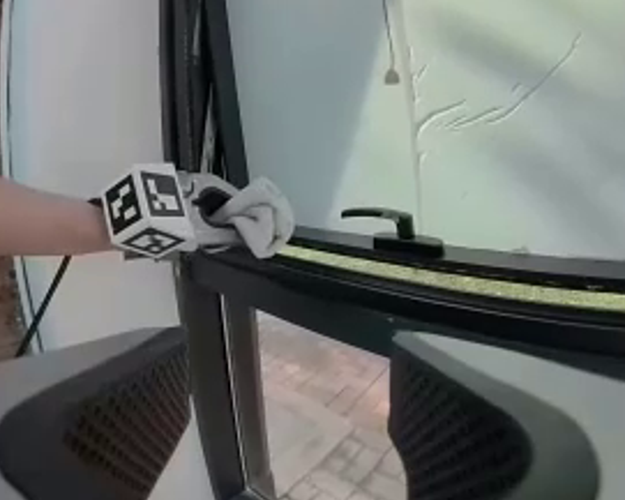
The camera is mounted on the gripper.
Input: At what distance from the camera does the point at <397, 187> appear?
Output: Depth: 20 inches.
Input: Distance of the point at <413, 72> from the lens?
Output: 17 inches or so.
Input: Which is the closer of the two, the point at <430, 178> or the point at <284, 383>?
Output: Going with the point at <430, 178>.
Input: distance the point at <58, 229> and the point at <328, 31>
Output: My estimate is 19 inches.
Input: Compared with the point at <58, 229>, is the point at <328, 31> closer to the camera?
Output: no
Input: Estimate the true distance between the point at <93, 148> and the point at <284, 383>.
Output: roughly 57 inches
